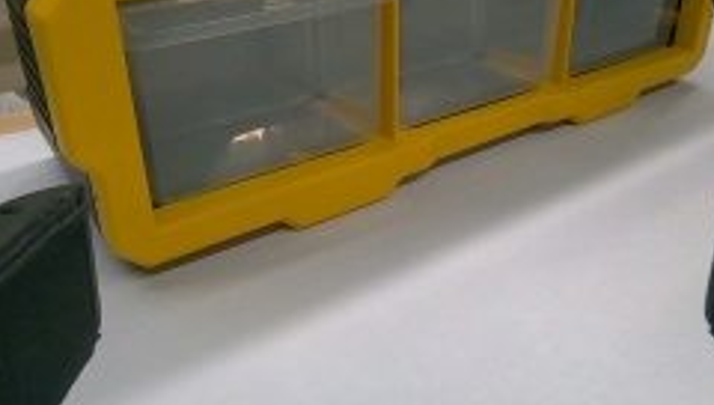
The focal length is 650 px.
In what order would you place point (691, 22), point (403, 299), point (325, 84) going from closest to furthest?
1. point (403, 299)
2. point (325, 84)
3. point (691, 22)

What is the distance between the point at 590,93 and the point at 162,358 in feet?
0.905

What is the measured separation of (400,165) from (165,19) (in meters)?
0.131

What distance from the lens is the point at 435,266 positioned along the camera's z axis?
261mm

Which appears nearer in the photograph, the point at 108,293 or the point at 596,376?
the point at 596,376

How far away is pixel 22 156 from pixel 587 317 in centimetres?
30.3

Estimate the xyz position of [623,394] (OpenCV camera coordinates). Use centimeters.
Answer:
(8.1, 5.8, 20.2)

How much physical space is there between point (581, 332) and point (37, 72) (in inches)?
9.22

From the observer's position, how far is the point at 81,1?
0.638 feet

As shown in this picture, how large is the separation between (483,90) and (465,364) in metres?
0.172

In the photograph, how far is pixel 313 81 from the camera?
0.276 metres

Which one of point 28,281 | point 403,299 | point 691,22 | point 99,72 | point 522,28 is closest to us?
point 28,281

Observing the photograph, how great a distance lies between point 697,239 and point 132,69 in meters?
0.234

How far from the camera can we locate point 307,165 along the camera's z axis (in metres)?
0.284

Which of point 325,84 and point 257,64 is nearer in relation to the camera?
point 257,64

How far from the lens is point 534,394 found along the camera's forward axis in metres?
0.202

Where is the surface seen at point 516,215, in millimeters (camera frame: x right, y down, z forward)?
(71, 6, 292)

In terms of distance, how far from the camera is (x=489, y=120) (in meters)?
0.337

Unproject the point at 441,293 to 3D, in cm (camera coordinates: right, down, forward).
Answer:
(3.1, 3.4, 24.6)

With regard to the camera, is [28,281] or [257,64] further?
[257,64]

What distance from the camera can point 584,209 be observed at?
29.6cm

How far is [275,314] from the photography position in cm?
23.7

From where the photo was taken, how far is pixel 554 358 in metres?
0.215
